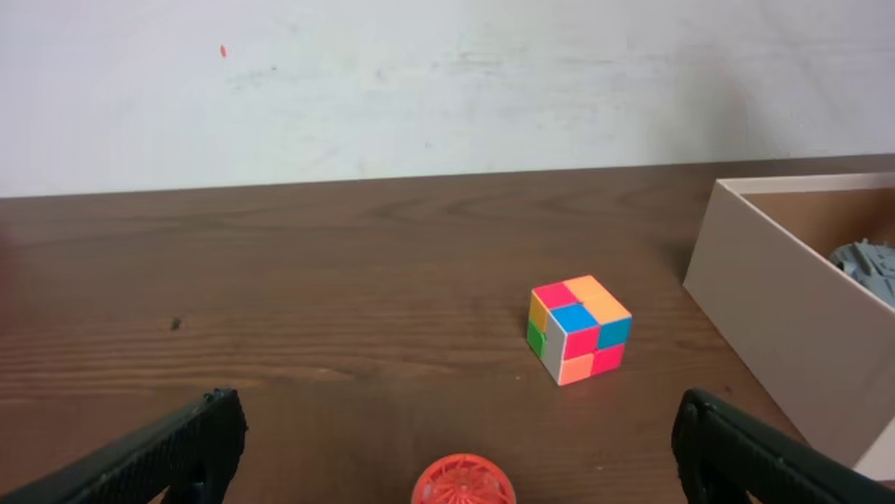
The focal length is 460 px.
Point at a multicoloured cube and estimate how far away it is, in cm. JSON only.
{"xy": [579, 321], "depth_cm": 29.1}
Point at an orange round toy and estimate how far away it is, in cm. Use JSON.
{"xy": [462, 480], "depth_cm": 22.9}
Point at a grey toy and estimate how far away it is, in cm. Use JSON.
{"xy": [864, 259], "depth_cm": 30.8}
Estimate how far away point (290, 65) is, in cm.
52.6
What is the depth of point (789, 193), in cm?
35.2
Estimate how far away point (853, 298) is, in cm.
23.3
